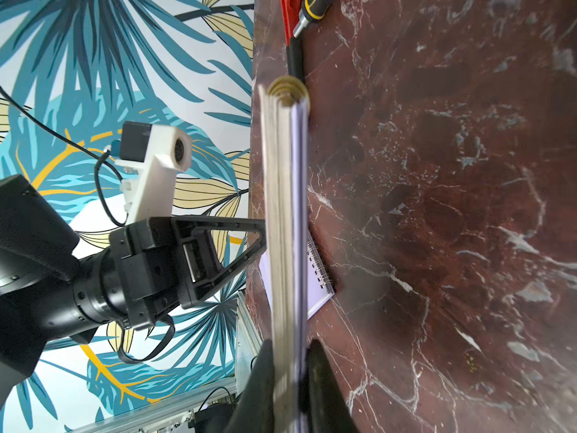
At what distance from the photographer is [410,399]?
199mm

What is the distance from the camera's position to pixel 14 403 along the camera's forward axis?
20.71 inches

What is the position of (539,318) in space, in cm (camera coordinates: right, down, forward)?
(13.1, 4.9, 12.6)

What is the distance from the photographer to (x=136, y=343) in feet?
1.99

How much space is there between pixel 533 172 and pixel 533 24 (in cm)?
6.9

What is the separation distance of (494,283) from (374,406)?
6.65 inches

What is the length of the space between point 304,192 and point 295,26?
1.047 ft

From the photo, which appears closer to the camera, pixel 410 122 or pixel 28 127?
pixel 410 122

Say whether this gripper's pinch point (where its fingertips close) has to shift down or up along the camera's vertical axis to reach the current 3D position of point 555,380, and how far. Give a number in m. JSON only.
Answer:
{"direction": "down", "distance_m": 0.027}

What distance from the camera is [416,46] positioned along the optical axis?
0.577 ft

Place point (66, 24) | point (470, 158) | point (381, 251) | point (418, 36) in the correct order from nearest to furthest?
point (470, 158) → point (418, 36) → point (381, 251) → point (66, 24)

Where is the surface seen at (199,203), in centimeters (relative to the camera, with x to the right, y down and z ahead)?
(-20.9, -2.9, 57.6)

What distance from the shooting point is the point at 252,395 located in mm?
67

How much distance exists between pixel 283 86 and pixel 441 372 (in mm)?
209

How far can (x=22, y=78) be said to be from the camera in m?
0.39

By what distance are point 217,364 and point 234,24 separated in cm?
82.7

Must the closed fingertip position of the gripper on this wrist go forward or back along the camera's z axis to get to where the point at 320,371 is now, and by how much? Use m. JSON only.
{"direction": "back", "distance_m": 0.020}

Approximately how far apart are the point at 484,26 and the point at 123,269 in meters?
0.26

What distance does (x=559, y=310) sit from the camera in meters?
0.12

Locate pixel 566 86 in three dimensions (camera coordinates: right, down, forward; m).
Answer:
(0.130, -0.057, 0.112)

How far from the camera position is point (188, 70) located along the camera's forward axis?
0.49m

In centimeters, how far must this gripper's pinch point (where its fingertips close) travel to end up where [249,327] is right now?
56.7

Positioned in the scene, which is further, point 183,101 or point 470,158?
point 183,101

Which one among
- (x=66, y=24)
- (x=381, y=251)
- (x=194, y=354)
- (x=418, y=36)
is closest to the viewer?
(x=418, y=36)

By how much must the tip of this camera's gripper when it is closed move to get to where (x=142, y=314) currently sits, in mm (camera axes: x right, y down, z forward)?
(-97, 10, 65)

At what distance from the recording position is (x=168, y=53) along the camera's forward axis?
1.539 feet

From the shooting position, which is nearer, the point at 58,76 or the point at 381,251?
the point at 381,251
